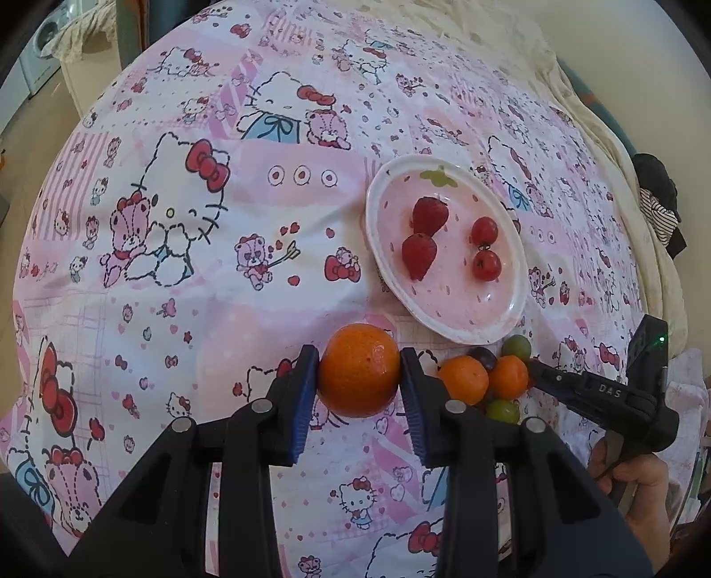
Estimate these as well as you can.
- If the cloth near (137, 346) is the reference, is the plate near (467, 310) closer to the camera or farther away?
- farther
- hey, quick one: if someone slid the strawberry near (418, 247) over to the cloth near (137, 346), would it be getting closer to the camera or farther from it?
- closer
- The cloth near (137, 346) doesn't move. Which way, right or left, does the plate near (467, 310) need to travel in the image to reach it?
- left
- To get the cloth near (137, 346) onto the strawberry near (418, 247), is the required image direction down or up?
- up
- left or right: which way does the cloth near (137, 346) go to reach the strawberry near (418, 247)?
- right
